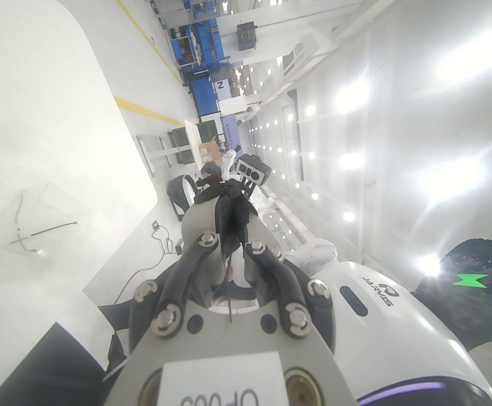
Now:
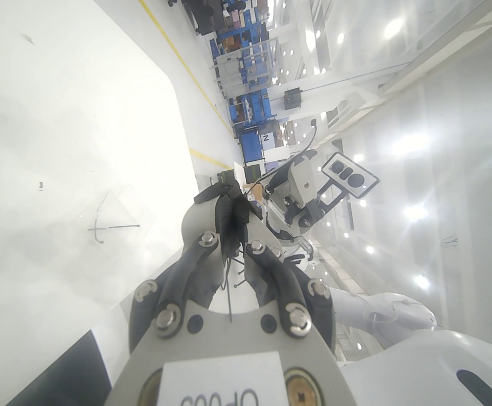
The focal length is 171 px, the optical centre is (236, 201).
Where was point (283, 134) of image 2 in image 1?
[239, 81]
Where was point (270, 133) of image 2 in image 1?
[225, 80]
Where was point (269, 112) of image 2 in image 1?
[221, 53]
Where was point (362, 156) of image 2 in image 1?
[314, 109]
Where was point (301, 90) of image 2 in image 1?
[256, 26]
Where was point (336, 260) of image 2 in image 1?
[289, 207]
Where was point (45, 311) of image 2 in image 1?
out of view
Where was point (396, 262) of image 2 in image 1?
[333, 204]
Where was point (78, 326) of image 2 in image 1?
[35, 332]
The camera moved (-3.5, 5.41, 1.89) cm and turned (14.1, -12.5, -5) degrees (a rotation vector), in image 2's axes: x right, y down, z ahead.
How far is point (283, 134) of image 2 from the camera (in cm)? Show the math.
In image 1: (239, 81)
Lens distortion: small
Corrected for the turn = (239, 81) rotated by (-14.1, 12.5, 5) degrees = (282, 135)
Parallax in x = 282 - 283 = -1 px, too small to triangulate
Depth by eye ≈ 668.0 cm
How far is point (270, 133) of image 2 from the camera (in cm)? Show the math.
In image 1: (225, 80)
Lens distortion: small
Corrected for the turn = (225, 80) rotated by (-14.1, 12.5, 5) degrees = (269, 135)
Parallax in y = 135 - 133 = 2 px, too small to triangulate
Depth by eye ≈ 641.4 cm
